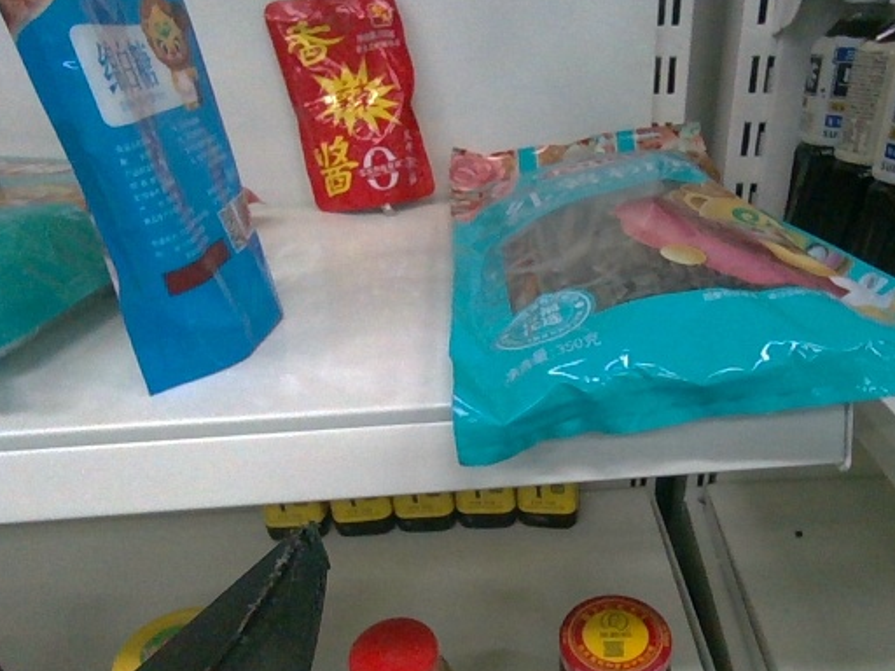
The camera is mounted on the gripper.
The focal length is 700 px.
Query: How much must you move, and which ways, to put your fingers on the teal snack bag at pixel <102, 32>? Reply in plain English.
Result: The move is 16.8 cm to the left, 5.8 cm up and 21.4 cm forward.
